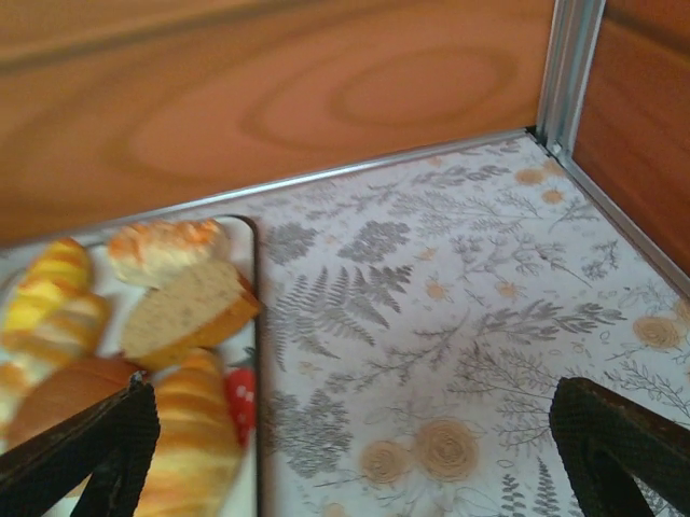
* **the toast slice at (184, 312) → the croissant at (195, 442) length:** 0.122 m.
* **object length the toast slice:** 0.110 m.
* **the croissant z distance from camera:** 0.245 m.
